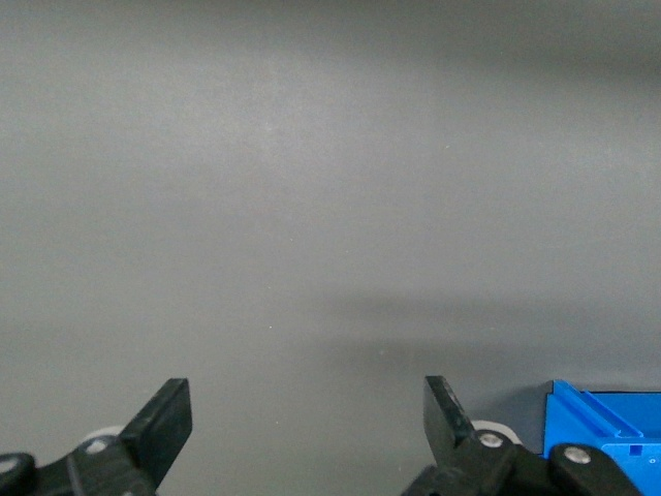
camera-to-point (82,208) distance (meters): 0.534
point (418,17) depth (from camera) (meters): 0.502
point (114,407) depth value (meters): 0.570
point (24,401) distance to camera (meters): 0.569
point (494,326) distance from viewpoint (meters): 0.554
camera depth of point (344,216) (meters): 0.535
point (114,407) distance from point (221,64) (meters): 0.498
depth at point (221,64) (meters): 0.510
